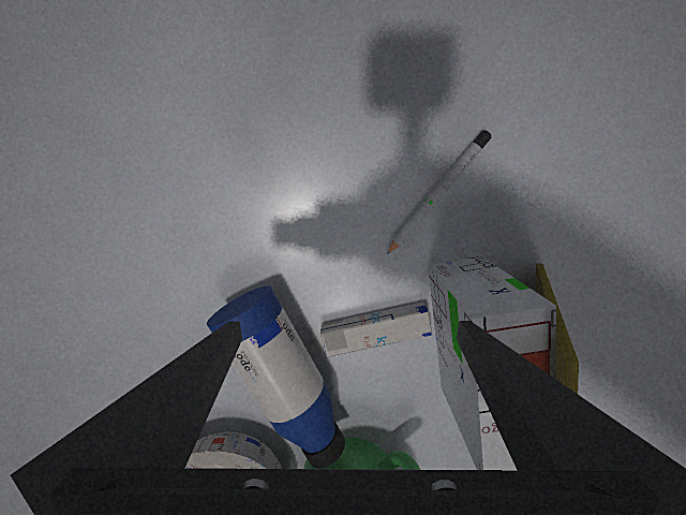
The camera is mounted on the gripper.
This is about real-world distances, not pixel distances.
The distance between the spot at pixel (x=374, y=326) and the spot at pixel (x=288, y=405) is 0.073 m.
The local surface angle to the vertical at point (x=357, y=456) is 3°.
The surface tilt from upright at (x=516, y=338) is 90°.
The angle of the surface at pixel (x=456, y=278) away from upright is 0°.
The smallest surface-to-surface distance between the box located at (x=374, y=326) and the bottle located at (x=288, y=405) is 0.010 m.
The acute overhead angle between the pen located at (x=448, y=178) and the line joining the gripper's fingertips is 52°.
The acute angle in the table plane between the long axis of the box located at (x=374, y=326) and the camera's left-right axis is 14°.
